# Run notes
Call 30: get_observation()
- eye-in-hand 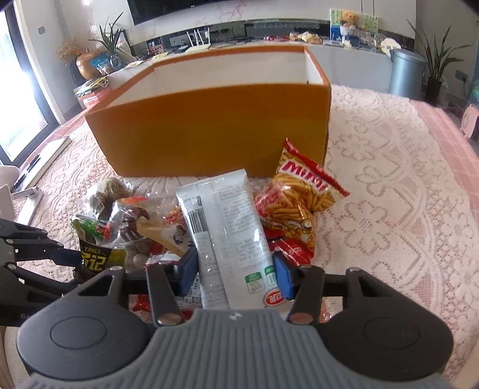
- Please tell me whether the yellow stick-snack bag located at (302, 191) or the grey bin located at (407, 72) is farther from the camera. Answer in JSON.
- {"value": "grey bin"}
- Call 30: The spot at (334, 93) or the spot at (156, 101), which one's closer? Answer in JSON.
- {"value": "spot at (156, 101)"}
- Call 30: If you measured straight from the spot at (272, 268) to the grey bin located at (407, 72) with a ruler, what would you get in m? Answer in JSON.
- {"value_m": 1.56}
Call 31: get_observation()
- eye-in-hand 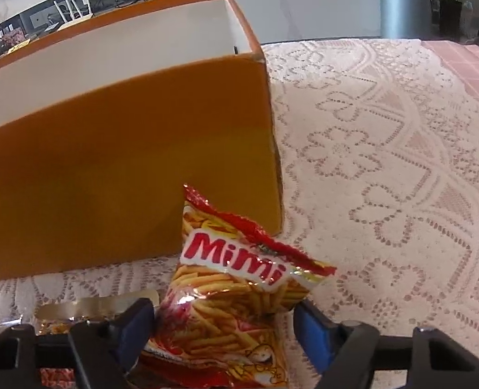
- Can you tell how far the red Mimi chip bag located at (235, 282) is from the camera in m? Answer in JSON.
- {"value_m": 0.12}
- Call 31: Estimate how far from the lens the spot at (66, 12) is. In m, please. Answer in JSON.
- {"value_m": 1.47}
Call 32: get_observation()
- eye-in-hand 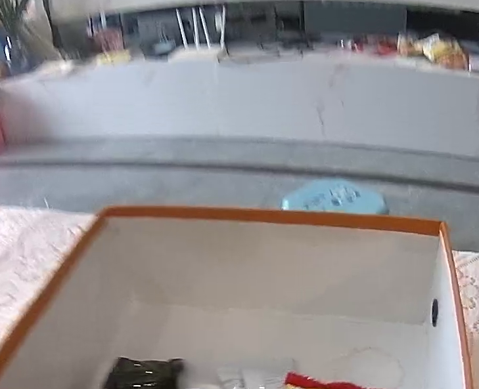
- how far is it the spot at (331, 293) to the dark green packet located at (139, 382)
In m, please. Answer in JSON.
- {"value_m": 0.18}
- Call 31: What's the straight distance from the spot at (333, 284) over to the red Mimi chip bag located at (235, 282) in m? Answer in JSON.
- {"value_m": 0.08}
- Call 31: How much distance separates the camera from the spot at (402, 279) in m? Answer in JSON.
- {"value_m": 0.17}
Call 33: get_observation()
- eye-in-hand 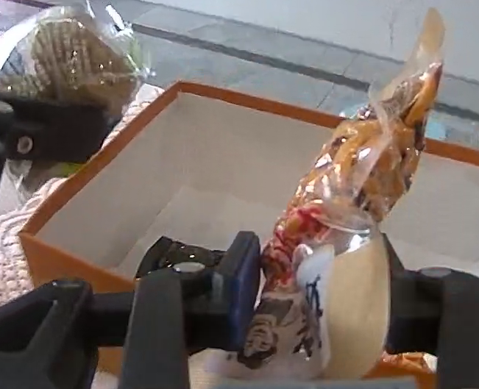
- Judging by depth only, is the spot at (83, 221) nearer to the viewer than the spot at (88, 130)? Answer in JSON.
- {"value": false}
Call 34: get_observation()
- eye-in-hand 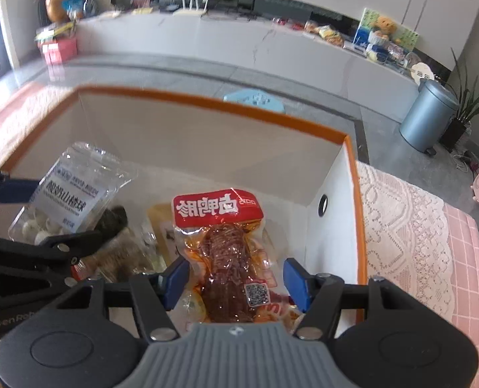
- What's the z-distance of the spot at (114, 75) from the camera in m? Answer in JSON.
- {"value_m": 1.26}
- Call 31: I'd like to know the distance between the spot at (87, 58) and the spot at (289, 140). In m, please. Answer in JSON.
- {"value_m": 0.22}
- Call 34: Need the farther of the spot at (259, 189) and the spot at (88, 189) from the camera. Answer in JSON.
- {"value": "spot at (259, 189)"}
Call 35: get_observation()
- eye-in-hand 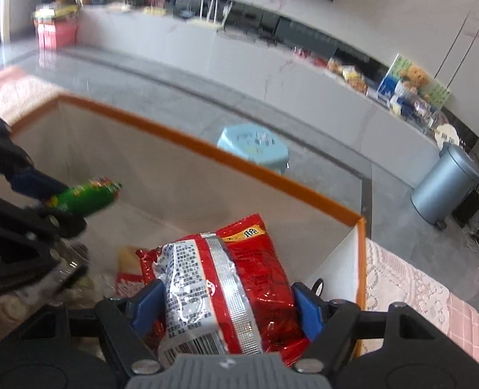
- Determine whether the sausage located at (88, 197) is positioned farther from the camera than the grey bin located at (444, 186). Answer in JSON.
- {"value": false}
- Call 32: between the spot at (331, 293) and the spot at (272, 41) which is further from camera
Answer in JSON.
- {"value": "spot at (272, 41)"}
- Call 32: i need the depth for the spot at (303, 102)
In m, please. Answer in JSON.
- {"value_m": 1.65}
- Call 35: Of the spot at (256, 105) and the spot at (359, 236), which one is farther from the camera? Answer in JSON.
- {"value": "spot at (256, 105)"}
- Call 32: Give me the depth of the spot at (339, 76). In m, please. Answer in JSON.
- {"value_m": 1.56}
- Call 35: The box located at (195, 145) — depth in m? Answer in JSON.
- {"value_m": 0.20}
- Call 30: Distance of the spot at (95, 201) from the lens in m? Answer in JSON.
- {"value_m": 0.23}
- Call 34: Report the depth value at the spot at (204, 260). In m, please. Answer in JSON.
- {"value_m": 0.14}
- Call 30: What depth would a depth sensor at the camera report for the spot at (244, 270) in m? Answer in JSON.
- {"value_m": 0.13}
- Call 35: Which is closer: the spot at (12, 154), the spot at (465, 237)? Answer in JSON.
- {"value": "spot at (12, 154)"}
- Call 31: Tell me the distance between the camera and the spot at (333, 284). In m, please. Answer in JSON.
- {"value_m": 0.18}
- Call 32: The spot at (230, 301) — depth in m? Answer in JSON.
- {"value_m": 0.44}
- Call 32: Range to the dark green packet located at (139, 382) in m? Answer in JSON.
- {"value_m": 0.35}
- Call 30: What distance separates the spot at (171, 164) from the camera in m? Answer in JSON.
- {"value_m": 0.27}
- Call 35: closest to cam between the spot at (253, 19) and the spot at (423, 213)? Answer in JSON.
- {"value": "spot at (423, 213)"}
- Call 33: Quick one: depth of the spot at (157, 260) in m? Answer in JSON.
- {"value_m": 0.41}
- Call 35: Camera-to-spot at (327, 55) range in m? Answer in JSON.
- {"value_m": 1.43}
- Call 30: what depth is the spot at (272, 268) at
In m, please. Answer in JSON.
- {"value_m": 0.13}
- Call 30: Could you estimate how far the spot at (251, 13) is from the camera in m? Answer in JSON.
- {"value_m": 1.26}
